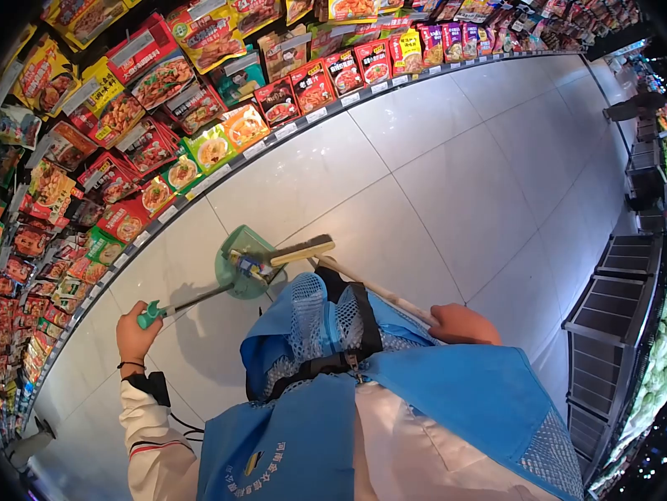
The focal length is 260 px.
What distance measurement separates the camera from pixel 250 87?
29.16 inches

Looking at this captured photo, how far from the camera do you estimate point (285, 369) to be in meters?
0.313

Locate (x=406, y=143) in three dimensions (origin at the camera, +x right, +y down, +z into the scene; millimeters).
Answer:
(372, -554, 1204)

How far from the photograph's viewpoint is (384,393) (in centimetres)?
17.9

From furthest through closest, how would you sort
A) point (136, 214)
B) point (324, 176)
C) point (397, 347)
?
point (324, 176) → point (136, 214) → point (397, 347)

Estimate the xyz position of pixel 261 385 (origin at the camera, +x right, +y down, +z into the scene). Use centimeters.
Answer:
(-10.7, 19.5, 32.5)

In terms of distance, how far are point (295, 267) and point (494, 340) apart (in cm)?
88.2

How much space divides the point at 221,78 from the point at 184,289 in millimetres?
909

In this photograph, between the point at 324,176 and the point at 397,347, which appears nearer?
the point at 397,347

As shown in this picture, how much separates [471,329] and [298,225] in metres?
0.941

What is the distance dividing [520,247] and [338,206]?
3.705 ft

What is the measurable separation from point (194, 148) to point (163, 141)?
0.193 meters

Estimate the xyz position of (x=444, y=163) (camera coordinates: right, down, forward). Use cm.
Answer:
(58.3, -46.6, 121.3)

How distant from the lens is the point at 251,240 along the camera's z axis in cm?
111.0

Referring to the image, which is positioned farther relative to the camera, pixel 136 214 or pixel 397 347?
pixel 136 214

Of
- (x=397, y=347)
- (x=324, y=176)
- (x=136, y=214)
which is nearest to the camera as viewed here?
(x=397, y=347)

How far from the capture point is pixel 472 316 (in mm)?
343

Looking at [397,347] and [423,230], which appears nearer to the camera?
[397,347]

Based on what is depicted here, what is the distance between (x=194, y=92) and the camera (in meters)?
0.520

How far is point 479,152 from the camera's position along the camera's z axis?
1.246 metres

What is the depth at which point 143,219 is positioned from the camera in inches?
33.45

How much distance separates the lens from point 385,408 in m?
0.159

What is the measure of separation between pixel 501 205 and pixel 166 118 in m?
1.683
